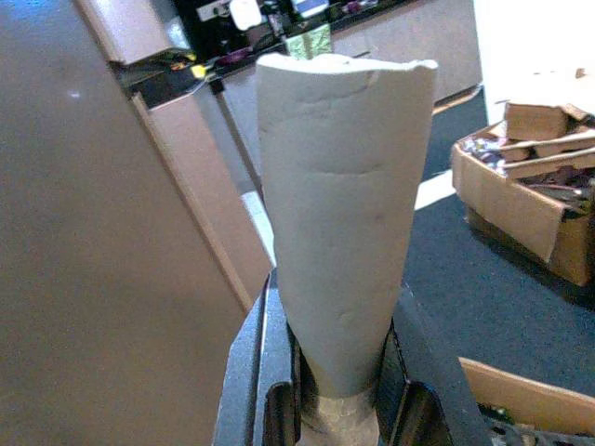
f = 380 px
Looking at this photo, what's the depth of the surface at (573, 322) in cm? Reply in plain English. Maybe 97.5 cm.
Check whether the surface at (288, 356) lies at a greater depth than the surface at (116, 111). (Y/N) N
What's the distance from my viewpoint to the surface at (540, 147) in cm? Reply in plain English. Its depth is about 98.3 cm.
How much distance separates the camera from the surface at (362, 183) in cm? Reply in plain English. 5.5 cm or so.
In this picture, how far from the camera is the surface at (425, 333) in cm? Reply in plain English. 7.5 cm.
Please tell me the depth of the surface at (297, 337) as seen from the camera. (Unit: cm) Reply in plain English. I'd estimate 7.3 cm.
